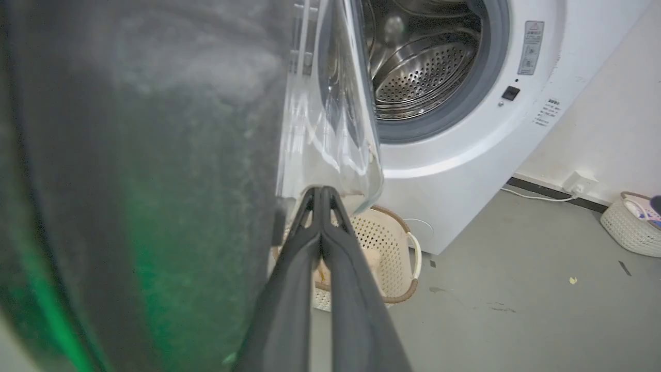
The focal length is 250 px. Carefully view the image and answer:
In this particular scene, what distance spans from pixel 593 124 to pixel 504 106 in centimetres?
82.6

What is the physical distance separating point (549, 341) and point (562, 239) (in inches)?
18.94

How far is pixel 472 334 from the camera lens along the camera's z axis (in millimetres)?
593

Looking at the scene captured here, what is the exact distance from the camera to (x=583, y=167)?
101.2 centimetres

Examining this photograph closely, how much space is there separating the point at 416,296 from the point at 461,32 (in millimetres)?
727

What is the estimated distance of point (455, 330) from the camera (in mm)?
592

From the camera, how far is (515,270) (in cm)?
76.7

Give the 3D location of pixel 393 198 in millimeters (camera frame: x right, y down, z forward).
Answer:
(155, 45, 606)

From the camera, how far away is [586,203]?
110.3cm

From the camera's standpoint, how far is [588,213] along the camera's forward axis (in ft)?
3.557

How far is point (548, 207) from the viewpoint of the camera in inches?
41.44

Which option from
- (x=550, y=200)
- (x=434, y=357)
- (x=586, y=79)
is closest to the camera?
(x=586, y=79)

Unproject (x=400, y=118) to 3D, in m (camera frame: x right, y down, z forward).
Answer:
(0.154, -0.131, 0.536)

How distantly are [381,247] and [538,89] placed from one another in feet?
1.522

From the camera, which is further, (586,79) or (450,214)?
(450,214)

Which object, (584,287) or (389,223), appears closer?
(389,223)

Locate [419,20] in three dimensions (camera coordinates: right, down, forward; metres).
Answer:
(0.258, -0.454, 0.703)

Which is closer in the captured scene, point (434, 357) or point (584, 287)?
point (434, 357)

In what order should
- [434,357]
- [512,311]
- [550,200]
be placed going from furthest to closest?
[550,200] > [512,311] > [434,357]

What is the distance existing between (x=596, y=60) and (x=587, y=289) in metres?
0.793

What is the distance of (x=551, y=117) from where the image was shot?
16.64 inches

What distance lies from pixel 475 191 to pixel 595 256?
800 mm

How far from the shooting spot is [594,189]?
3.478 feet
